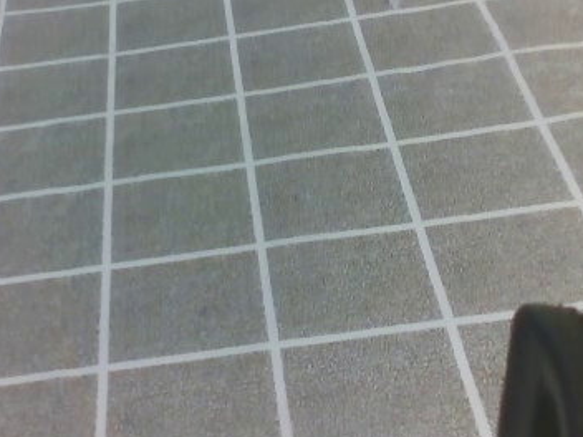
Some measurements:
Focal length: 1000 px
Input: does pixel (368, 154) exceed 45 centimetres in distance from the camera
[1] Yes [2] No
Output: [2]
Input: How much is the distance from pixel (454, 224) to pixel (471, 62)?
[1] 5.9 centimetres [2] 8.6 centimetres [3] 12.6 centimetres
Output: [2]
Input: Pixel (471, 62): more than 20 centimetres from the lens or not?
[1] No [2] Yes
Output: [2]
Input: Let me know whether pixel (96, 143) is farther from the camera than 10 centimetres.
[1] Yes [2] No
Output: [1]
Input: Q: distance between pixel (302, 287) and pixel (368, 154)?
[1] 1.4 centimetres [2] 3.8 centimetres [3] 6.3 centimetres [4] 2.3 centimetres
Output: [3]
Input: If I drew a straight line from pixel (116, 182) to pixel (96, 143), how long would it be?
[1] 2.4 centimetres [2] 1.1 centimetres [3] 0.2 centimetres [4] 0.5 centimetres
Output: [1]
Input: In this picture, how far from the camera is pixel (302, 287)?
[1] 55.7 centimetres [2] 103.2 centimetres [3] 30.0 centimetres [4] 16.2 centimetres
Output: [3]
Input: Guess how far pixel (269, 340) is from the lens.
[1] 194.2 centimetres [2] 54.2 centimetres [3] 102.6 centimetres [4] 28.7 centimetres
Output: [4]
